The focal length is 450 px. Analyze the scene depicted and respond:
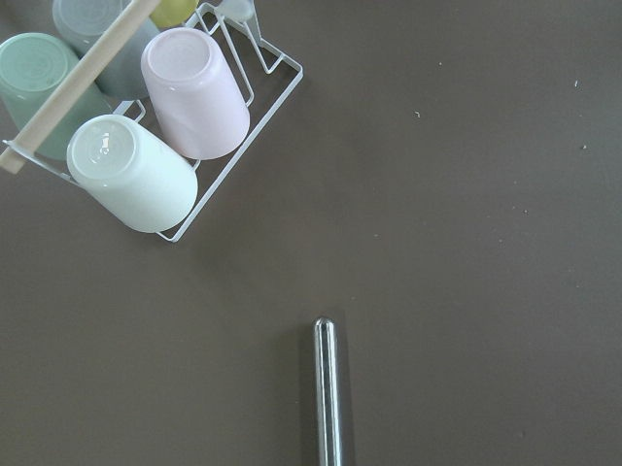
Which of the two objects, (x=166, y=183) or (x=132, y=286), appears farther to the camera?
(x=132, y=286)

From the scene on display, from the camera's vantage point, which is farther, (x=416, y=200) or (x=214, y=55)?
(x=416, y=200)

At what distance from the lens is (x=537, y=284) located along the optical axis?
0.456 m

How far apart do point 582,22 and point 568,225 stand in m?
0.230

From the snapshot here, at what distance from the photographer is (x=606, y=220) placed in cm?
46.5

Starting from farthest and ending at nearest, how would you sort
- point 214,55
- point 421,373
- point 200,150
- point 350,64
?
1. point 350,64
2. point 421,373
3. point 200,150
4. point 214,55

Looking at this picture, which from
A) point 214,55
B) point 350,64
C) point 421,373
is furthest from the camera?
point 350,64

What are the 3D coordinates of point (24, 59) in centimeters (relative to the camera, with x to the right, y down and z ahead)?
(-20.2, -12.4, 31.7)

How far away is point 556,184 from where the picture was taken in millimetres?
471

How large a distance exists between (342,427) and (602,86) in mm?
449

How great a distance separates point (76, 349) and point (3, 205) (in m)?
0.171

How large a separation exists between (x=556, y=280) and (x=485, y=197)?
10.9cm

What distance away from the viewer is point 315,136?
47.9cm

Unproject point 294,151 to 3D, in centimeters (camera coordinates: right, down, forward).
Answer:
(-1.7, -8.8, 47.7)

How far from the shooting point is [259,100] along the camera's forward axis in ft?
1.588

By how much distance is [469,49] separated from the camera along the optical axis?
492mm

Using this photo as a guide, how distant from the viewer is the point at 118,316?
453 millimetres

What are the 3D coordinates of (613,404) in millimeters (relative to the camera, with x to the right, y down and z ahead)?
(295, 165, 439)

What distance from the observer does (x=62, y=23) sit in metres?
0.321

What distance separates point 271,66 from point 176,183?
0.204m

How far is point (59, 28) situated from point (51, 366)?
31.5 centimetres

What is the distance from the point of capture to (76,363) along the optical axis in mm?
447

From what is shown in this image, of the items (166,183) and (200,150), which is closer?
(166,183)
